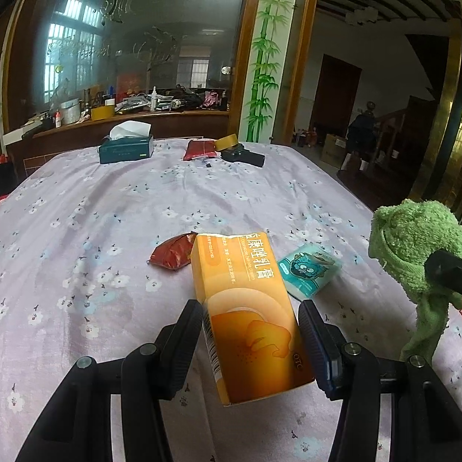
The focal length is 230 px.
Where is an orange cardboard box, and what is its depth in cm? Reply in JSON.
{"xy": [257, 353], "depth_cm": 10.0}
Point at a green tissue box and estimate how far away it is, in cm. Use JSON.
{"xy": [123, 149], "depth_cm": 47.6}
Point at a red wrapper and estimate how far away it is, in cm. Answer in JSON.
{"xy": [173, 254], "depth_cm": 22.7}
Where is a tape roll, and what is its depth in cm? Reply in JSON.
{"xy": [230, 141], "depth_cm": 59.7}
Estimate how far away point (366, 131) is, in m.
2.369
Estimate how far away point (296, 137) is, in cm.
395.2
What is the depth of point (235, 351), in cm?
9.9
